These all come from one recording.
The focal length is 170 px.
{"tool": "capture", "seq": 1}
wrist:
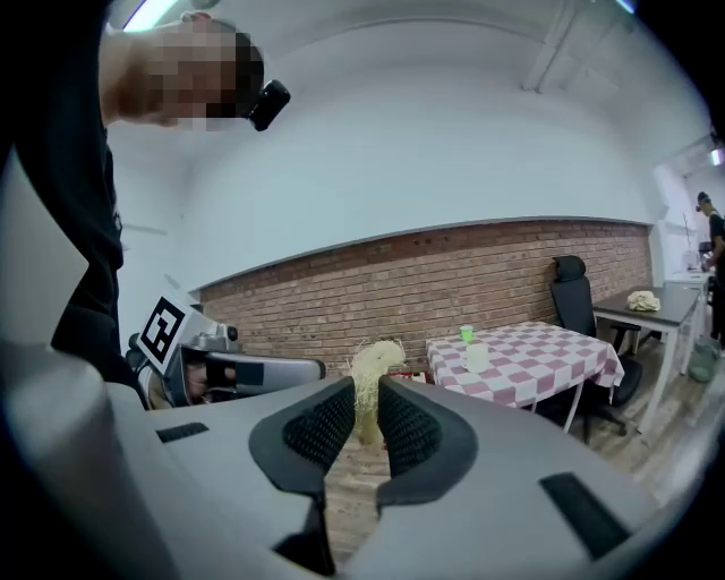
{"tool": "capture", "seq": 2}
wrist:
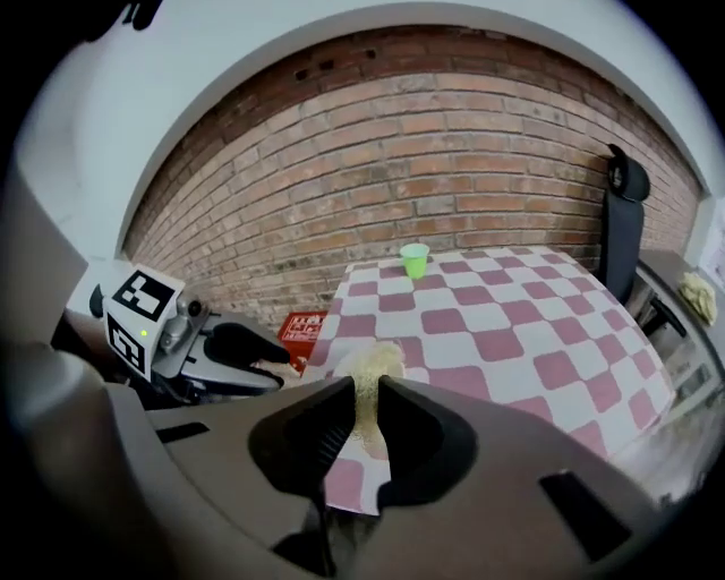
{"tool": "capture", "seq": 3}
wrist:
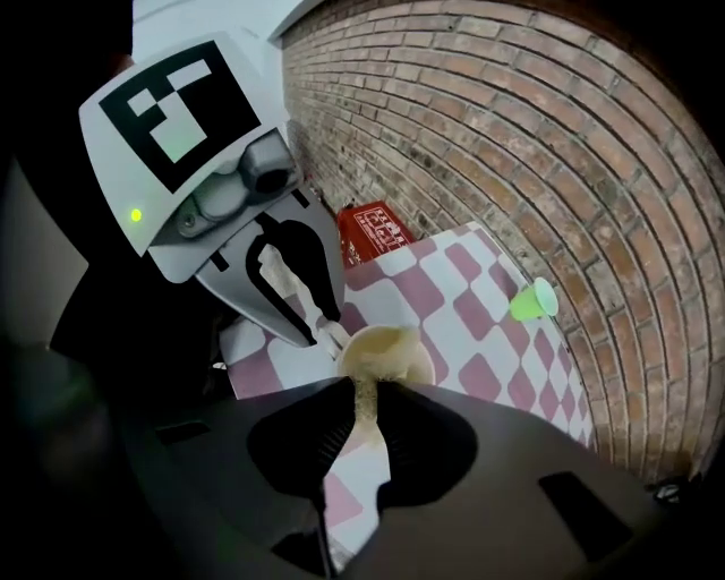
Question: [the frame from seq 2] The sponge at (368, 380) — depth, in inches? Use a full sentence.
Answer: The depth at the sponge at (368, 380) is 4.4 inches.

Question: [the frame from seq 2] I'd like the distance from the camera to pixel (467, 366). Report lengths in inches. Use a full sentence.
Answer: The camera is separated from pixel (467, 366) by 9.9 inches.

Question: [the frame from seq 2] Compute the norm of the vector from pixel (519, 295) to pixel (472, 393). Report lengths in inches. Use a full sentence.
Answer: The 3D distance between pixel (519, 295) and pixel (472, 393) comes to 11.2 inches.

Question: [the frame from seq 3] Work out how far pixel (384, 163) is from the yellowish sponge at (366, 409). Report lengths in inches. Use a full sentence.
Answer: In the real scene, pixel (384, 163) and the yellowish sponge at (366, 409) are separated by 31.6 inches, point to point.

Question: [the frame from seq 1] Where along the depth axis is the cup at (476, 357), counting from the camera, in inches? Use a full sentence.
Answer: In camera coordinates, the cup at (476, 357) has a depth of 23.1 inches.

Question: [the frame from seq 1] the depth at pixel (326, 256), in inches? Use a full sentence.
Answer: Looking through the camera, pixel (326, 256) is about 49.7 inches away.

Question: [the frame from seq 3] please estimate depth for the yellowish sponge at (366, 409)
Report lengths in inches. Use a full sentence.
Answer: The depth at the yellowish sponge at (366, 409) is 4.2 inches.

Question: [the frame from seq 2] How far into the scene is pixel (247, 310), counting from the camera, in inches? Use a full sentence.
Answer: In camera coordinates, pixel (247, 310) has a depth of 37.5 inches.

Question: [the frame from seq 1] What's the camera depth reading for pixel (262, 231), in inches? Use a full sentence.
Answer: The photo places pixel (262, 231) at a depth of 47.1 inches.

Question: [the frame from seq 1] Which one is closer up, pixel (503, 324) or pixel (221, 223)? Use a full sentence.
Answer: Out of pixel (503, 324) and pixel (221, 223), closest to the camera is pixel (503, 324).

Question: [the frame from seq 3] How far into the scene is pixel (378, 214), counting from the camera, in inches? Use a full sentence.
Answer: From where the picture was taken, pixel (378, 214) is about 27.2 inches away.

